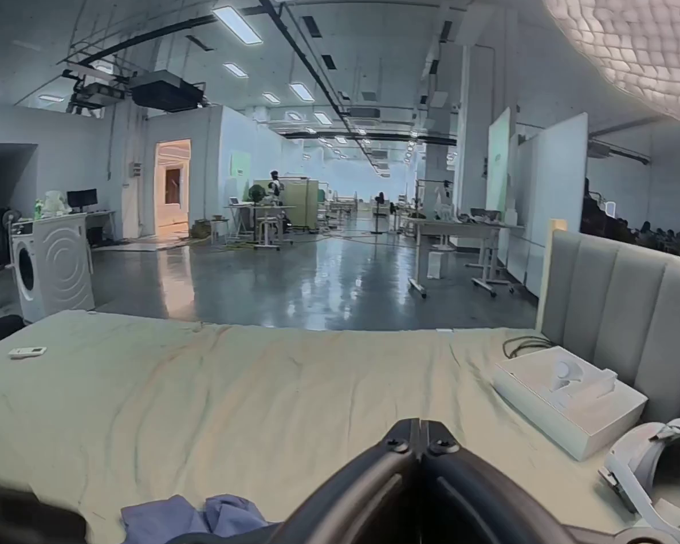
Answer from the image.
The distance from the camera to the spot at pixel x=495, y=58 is 191.3 in.
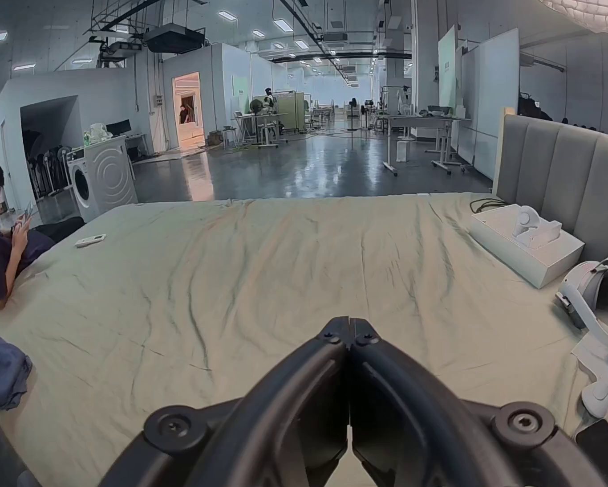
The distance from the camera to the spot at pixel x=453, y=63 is 102.7 in.
